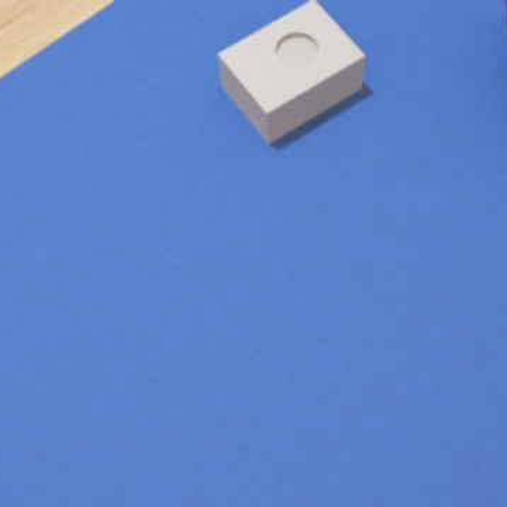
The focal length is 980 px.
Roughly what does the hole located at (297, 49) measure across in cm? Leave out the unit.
3.2
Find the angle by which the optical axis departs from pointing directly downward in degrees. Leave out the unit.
26
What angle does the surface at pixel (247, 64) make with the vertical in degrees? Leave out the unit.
90
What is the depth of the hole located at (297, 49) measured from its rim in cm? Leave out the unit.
0.6
